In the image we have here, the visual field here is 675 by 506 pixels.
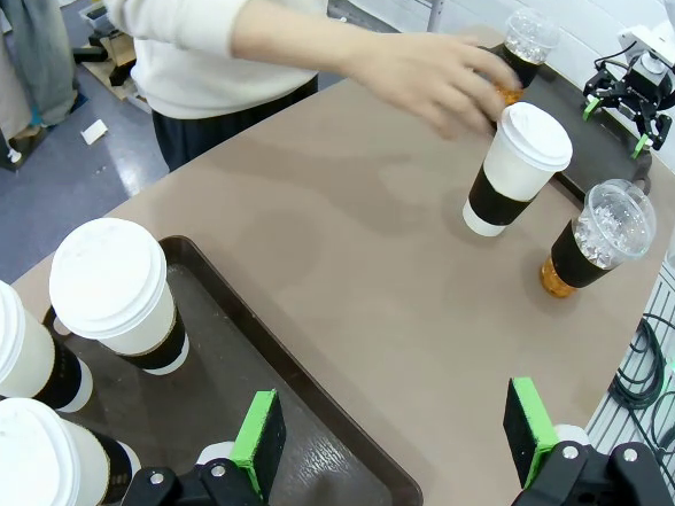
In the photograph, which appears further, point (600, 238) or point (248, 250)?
point (248, 250)

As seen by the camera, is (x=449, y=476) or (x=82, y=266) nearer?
(x=82, y=266)

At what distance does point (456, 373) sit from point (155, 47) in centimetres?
59.5

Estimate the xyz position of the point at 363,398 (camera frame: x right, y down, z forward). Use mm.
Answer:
(26, 147, 403)

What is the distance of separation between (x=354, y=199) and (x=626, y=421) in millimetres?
591

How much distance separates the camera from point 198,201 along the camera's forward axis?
0.497 metres

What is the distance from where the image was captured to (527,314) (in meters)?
0.470

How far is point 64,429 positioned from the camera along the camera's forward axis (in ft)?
0.676

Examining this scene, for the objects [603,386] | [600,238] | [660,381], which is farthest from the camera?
[660,381]

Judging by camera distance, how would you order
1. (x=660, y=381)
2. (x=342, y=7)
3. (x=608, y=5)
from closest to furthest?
(x=660, y=381), (x=608, y=5), (x=342, y=7)

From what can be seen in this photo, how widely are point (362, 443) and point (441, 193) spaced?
338 mm

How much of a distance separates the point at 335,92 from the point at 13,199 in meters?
1.660

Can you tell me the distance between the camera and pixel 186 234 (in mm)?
471

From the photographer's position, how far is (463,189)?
1.817 ft

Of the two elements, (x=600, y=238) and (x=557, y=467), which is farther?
(x=600, y=238)

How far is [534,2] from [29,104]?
234.2cm

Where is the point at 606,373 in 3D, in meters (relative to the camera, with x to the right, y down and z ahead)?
(0.347, 0.151, 0.441)

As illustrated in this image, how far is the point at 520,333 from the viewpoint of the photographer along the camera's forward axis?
0.458 m

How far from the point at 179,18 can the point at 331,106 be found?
0.283 meters

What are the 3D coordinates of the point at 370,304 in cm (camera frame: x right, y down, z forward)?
(3.6, 5.7, 45.5)

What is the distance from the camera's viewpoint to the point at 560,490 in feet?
0.238

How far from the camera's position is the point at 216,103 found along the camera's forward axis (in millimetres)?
613

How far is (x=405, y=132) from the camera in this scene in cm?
59.6
